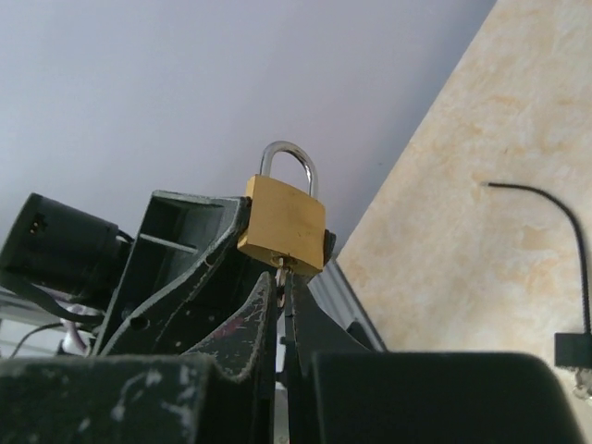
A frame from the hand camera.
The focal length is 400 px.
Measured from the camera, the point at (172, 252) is 0.199 metres away.
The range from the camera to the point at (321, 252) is 0.162 metres.
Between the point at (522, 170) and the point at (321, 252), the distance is 0.426 metres.
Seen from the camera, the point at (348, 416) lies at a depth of 0.031 metres.
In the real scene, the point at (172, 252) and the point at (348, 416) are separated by 0.181 metres, point to point.
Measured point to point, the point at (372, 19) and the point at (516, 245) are 0.434 metres apart.
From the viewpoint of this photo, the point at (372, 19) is 0.660 metres away.
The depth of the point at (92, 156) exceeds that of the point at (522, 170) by 0.170 metres.
